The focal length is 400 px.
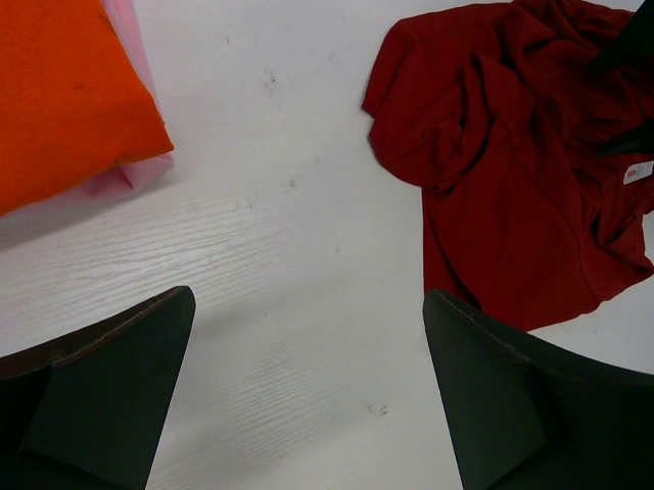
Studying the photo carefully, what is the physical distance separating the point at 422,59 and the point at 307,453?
0.33 meters

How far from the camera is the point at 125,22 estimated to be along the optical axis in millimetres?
274

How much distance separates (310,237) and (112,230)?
0.451 feet

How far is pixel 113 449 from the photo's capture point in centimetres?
9.4

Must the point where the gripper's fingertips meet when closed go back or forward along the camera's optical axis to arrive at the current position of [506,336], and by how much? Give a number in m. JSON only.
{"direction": "back", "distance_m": 0.053}

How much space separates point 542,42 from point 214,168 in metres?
0.33

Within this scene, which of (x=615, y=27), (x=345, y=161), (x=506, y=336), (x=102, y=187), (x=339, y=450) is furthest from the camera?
(x=615, y=27)

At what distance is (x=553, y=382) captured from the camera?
7.0 cm

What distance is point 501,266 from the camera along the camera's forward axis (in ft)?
1.12

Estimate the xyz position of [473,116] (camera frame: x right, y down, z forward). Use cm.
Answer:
(12.9, -11.6, 34.0)

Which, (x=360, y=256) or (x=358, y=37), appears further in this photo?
(x=358, y=37)

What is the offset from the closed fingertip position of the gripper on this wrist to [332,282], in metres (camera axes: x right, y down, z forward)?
(0.013, 0.007, 0.160)

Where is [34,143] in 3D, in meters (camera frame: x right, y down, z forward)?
(-0.139, -0.052, 0.190)

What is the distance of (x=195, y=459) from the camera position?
0.26 m

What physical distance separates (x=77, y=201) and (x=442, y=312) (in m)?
0.24

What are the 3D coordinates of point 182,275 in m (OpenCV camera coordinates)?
(-0.097, 0.016, 0.275)

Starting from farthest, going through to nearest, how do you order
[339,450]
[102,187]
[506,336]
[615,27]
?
1. [615,27]
2. [339,450]
3. [102,187]
4. [506,336]

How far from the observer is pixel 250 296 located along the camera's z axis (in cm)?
28.8

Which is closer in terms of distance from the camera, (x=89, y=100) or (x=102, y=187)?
(x=89, y=100)

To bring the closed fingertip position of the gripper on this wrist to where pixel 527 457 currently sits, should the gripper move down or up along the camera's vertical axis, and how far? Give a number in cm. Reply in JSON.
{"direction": "down", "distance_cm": 2.4}

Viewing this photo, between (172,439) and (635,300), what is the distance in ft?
1.53

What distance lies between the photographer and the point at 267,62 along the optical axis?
31.5cm

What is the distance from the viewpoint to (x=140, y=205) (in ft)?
0.89

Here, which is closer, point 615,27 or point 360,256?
point 360,256

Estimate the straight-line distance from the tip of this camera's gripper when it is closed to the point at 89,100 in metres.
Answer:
0.15

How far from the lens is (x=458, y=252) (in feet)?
1.10

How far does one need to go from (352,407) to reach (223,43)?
0.30 meters
